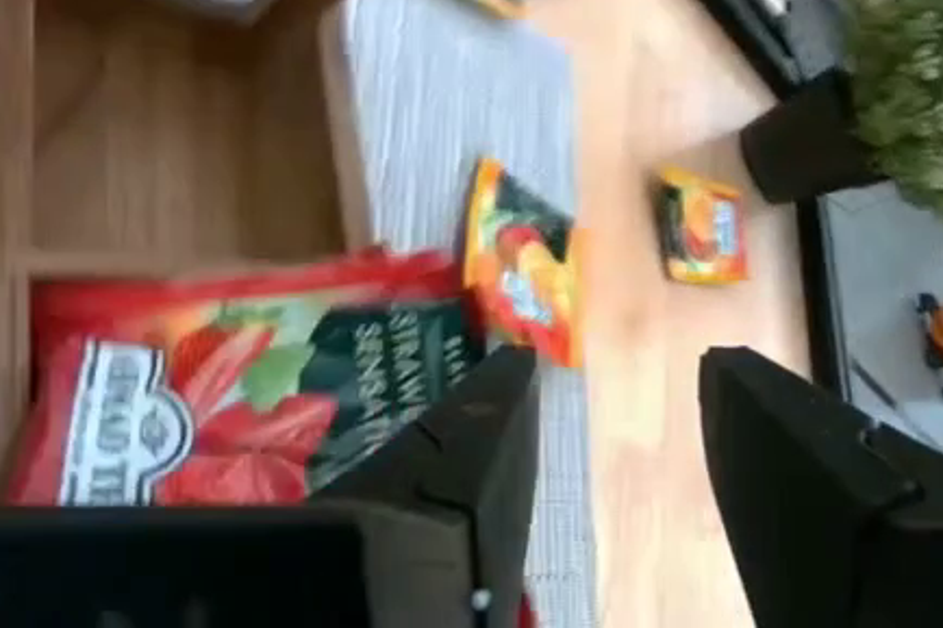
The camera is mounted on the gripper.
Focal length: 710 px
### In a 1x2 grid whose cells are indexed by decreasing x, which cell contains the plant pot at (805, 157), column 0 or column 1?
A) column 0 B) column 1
A

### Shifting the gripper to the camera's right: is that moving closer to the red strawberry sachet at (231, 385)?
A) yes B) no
B

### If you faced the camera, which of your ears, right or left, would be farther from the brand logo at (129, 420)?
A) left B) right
A

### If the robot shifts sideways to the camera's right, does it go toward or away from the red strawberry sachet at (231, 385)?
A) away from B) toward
A

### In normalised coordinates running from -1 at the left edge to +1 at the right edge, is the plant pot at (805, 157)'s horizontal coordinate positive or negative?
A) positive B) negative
A

